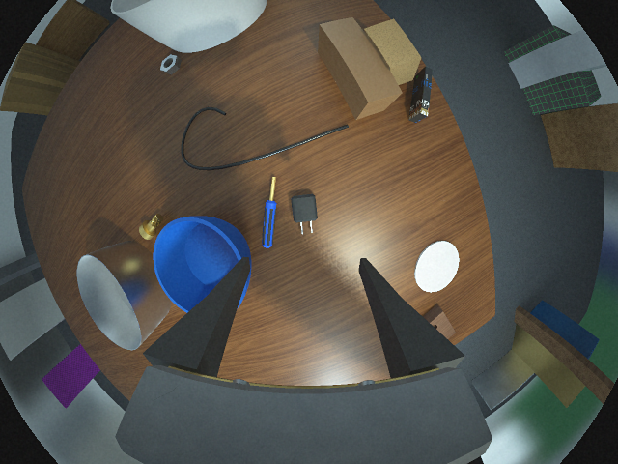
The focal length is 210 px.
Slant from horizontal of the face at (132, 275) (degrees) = 89
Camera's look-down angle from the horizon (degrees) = 78
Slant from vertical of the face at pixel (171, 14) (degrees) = 3
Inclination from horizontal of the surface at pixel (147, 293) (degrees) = 88
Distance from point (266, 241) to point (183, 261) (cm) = 14.6
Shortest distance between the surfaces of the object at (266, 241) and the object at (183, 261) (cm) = 2.0
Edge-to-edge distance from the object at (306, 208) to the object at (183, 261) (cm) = 7.1
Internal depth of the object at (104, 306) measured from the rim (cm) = 9.5
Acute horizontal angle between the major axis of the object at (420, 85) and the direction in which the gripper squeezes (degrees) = 78
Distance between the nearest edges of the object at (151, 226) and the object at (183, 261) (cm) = 4.1
